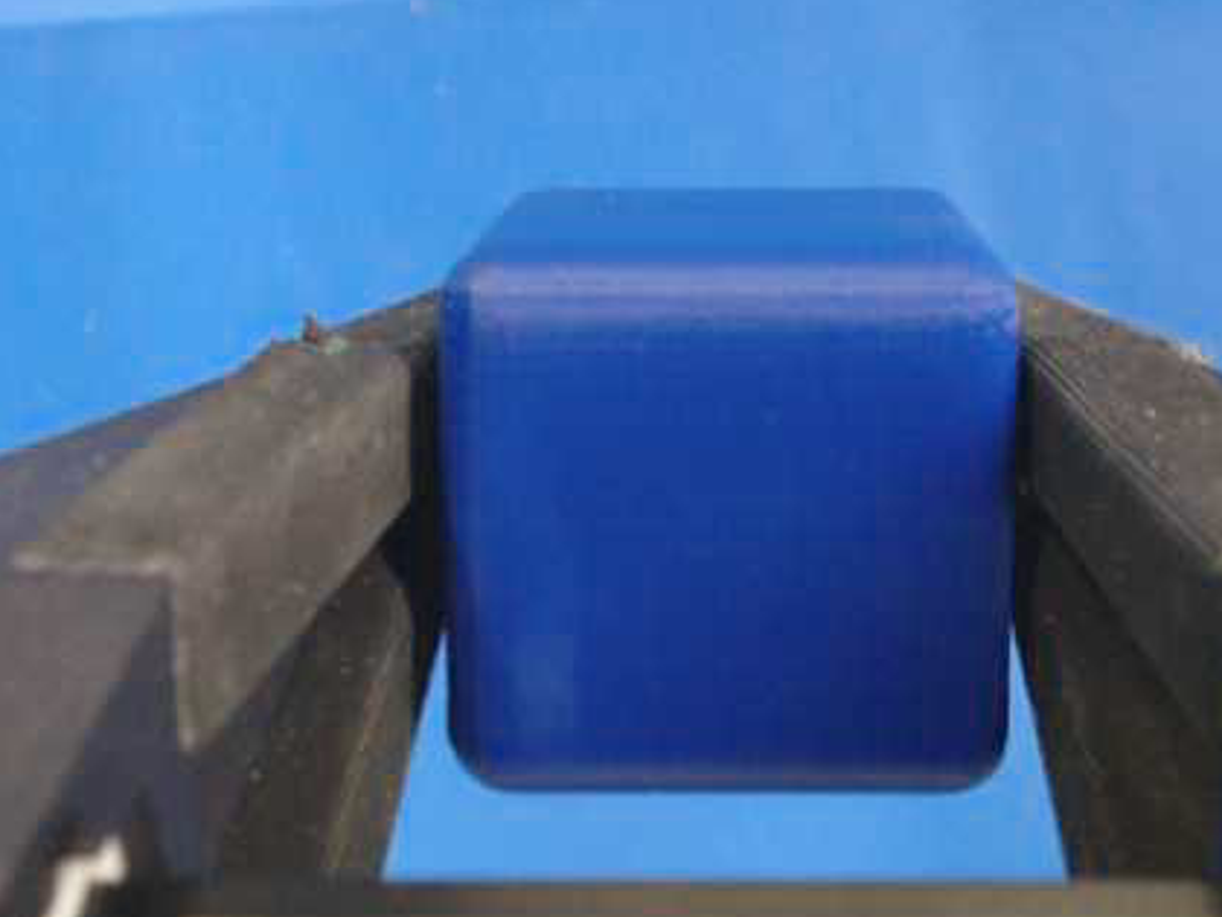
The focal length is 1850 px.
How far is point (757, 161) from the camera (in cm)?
31.3
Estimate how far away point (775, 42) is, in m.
0.312
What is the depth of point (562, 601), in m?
0.133
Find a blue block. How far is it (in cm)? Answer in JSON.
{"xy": [725, 406], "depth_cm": 13.1}
